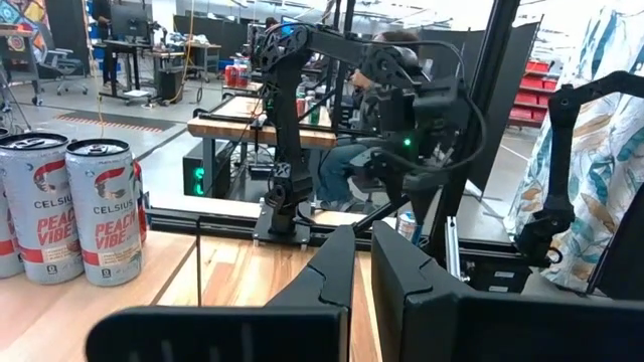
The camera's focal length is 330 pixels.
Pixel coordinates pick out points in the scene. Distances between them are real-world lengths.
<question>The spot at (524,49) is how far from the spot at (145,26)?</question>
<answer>4.87 metres</answer>
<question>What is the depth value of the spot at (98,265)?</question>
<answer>0.35 metres</answer>
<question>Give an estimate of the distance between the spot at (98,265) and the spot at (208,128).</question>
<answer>1.44 metres</answer>
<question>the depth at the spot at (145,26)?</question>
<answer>4.67 metres</answer>
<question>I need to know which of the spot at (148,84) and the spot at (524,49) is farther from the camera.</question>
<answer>The spot at (148,84)</answer>
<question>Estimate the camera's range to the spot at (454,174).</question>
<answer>0.69 metres</answer>
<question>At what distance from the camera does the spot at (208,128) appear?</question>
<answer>1.70 metres</answer>
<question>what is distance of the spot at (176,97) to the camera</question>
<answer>5.10 metres</answer>
